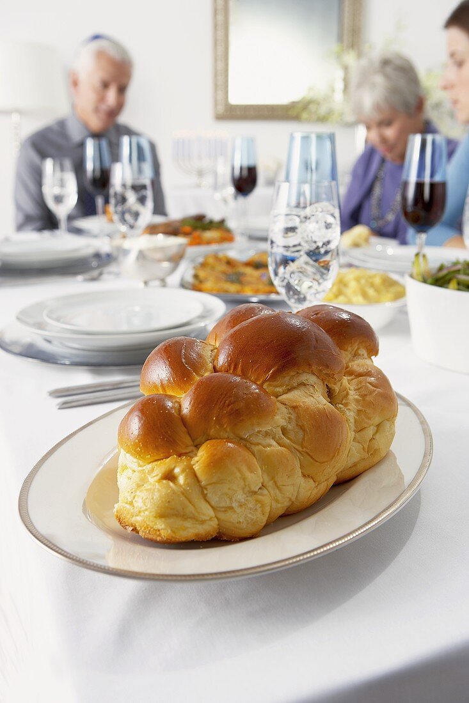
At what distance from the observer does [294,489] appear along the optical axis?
453 millimetres

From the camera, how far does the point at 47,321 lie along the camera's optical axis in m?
0.88

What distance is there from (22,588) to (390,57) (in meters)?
2.75

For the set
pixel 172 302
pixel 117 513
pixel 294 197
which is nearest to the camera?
pixel 117 513

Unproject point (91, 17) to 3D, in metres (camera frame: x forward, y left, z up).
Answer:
(4.53, 1.02, 2.39)

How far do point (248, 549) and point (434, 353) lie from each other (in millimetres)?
557

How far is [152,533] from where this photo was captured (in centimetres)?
42

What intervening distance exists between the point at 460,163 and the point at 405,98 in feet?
1.89

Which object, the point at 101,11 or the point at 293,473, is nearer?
the point at 293,473

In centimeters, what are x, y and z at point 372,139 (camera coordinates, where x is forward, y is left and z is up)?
(281, -61, 94)

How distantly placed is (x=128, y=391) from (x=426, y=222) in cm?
75

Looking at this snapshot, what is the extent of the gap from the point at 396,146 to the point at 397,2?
10.5 feet

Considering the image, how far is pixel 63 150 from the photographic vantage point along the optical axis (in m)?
3.16

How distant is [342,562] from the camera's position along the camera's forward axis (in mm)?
457

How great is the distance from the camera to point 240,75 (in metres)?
4.97

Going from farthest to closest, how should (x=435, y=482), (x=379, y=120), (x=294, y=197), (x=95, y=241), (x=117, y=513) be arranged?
1. (x=379, y=120)
2. (x=95, y=241)
3. (x=294, y=197)
4. (x=435, y=482)
5. (x=117, y=513)

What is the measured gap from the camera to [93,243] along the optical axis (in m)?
1.56

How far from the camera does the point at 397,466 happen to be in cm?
52

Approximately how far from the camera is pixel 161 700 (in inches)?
13.6

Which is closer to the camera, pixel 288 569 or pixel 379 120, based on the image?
pixel 288 569

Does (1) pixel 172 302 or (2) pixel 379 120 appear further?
(2) pixel 379 120

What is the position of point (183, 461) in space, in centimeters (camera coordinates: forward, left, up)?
(43, 4, -8)

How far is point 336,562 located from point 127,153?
125 cm
